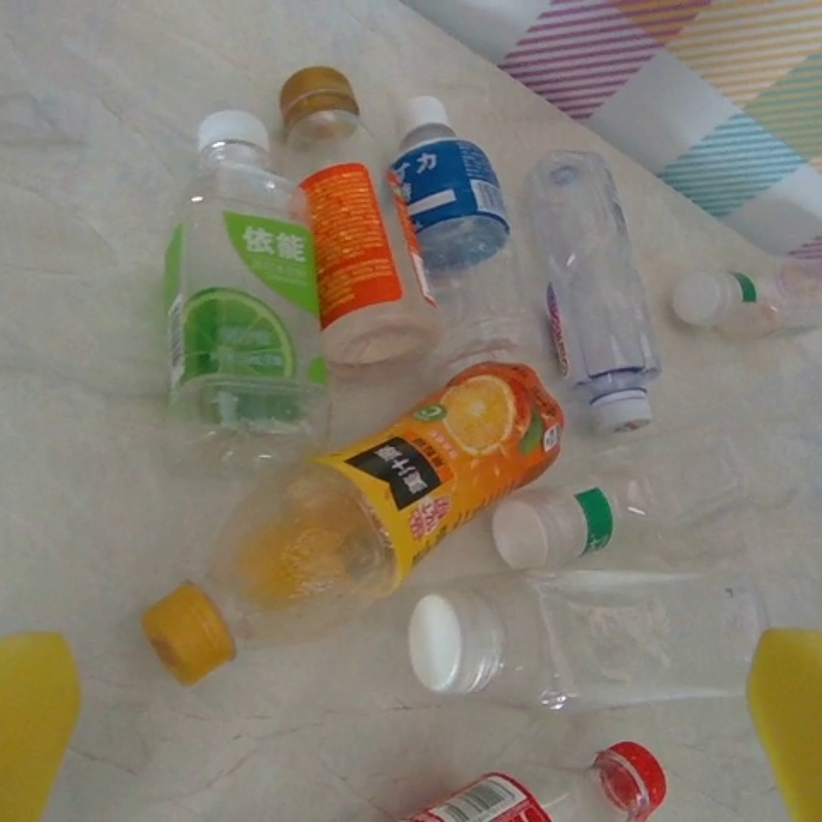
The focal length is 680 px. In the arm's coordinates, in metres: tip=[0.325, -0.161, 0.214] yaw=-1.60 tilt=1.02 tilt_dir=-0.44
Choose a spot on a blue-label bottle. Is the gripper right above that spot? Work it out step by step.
Blue-label bottle: pixel (451, 196)
Where the gripper would land: (114, 704)
Offset right in the image ~ 0.106 m
Offset up in the image ~ 0.234 m
Image right, in the arm's axes = (cos(yaw), sin(yaw)) = (cos(-1.60), sin(-1.60)) = (-0.029, -1.000)
Image up, in the arm's axes = (-sin(yaw), cos(yaw)) = (1.000, -0.029)
Move = offset right * image right + offset up * image up = 0.106 * (-0.029, -1.000) + 0.234 * (1.000, -0.029) = (0.231, -0.113) m
Goal = tip + move = (0.325, -0.161) + (0.231, -0.113) = (0.556, -0.274) m
Distance to move = sqrt(0.231**2 + (-0.113)**2) = 0.257 m
Lined up (within 0.02 m)? 0.257 >= 0.02, so no
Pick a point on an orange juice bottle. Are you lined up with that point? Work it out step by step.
Orange juice bottle: pixel (384, 497)
Where the gripper would land: (114, 704)
Offset right in the image ~ 0.072 m
Offset up in the image ~ 0.072 m
Image right, in the arm's axes = (cos(yaw), sin(yaw)) = (cos(-1.60), sin(-1.60)) = (-0.029, -1.000)
Image up, in the arm's axes = (-sin(yaw), cos(yaw)) = (1.000, -0.029)
Move = offset right * image right + offset up * image up = 0.072 * (-0.029, -1.000) + 0.072 * (1.000, -0.029) = (0.070, -0.074) m
Goal = tip + move = (0.325, -0.161) + (0.070, -0.074) = (0.395, -0.235) m
Distance to move = sqrt(0.070**2 + (-0.074)**2) = 0.102 m
Lined up (within 0.02 m)? 0.102 >= 0.02, so no
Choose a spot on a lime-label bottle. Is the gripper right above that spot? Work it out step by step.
Lime-label bottle: pixel (237, 309)
Where the gripper would land: (114, 704)
Offset right in the image ~ 0.009 m
Offset up in the image ~ 0.136 m
Image right, in the arm's axes = (cos(yaw), sin(yaw)) = (cos(-1.60), sin(-1.60)) = (-0.029, -1.000)
Image up, in the arm's axes = (-sin(yaw), cos(yaw)) = (1.000, -0.029)
Move = offset right * image right + offset up * image up = 0.009 * (-0.029, -1.000) + 0.136 * (1.000, -0.029) = (0.136, -0.013) m
Goal = tip + move = (0.325, -0.161) + (0.136, -0.013) = (0.461, -0.174) m
Distance to move = sqrt(0.136**2 + (-0.013)**2) = 0.137 m
Lined up (within 0.02 m)? 0.137 >= 0.02, so no
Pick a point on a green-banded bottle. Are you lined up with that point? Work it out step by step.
Green-banded bottle: pixel (588, 523)
Where the gripper would land: (114, 704)
Offset right in the image ~ 0.195 m
Offset up in the image ~ 0.083 m
Image right, in the arm's axes = (cos(yaw), sin(yaw)) = (cos(-1.60), sin(-1.60)) = (-0.029, -1.000)
Image up, in the arm's axes = (-sin(yaw), cos(yaw)) = (1.000, -0.029)
Move = offset right * image right + offset up * image up = 0.195 * (-0.029, -1.000) + 0.083 * (1.000, -0.029) = (0.077, -0.197) m
Goal = tip + move = (0.325, -0.161) + (0.077, -0.197) = (0.402, -0.358) m
Distance to move = sqrt(0.077**2 + (-0.197)**2) = 0.212 m
Lined up (within 0.02 m)? 0.212 >= 0.02, so no
